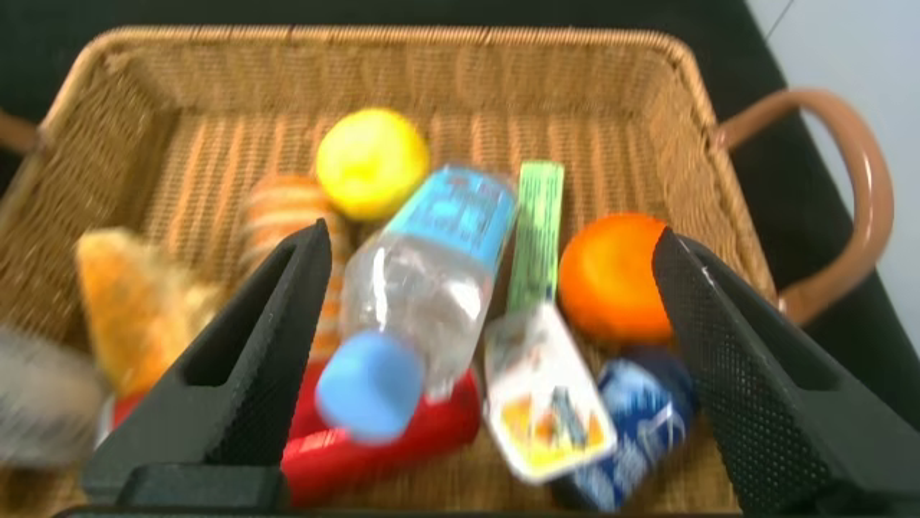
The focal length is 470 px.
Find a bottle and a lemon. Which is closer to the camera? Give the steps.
Bottle: at (420, 272), depth ≈ 18.2 cm
Lemon: at (371, 153), depth ≈ 26.2 cm
Compare the depths: 18.2 < 26.2
Closer: bottle
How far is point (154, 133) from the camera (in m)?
0.357
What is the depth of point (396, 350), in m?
0.156
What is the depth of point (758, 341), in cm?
8.8
